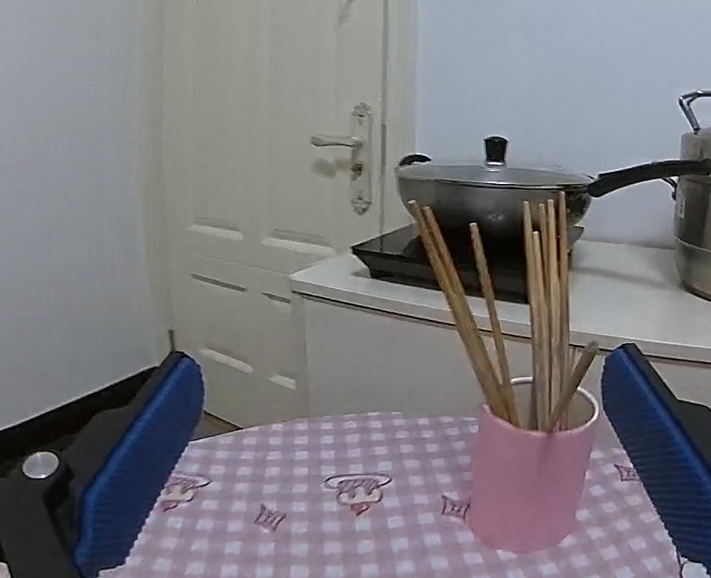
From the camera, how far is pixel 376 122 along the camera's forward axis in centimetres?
115.1

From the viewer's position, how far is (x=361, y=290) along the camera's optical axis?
707mm

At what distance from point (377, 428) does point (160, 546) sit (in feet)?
0.789

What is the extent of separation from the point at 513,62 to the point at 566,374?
810 millimetres

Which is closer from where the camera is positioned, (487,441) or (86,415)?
(487,441)

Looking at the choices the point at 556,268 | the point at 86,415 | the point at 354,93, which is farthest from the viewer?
the point at 86,415

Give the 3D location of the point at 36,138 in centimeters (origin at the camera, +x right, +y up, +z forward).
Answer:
(-94.7, 39.8, 131.3)

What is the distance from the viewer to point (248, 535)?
1.187 ft

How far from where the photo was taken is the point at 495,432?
12.77 inches

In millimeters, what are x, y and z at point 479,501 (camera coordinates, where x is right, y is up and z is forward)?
(84, -154, 351)

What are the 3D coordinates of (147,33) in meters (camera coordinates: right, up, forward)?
(-0.696, 0.796, 1.486)

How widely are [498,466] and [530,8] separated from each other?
3.032 ft

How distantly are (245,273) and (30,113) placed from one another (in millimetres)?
806

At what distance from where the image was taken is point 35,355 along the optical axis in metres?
1.440

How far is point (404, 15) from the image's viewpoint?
41.13 inches

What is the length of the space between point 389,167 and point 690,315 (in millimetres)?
751

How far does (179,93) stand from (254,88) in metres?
0.320

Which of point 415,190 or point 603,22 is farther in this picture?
point 603,22

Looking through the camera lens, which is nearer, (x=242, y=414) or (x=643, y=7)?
(x=643, y=7)

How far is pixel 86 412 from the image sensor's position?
5.271ft

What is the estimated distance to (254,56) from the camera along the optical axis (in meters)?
1.300

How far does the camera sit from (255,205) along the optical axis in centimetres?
142.2

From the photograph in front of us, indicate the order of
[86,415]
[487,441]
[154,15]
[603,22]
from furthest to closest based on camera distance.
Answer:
1. [86,415]
2. [154,15]
3. [603,22]
4. [487,441]
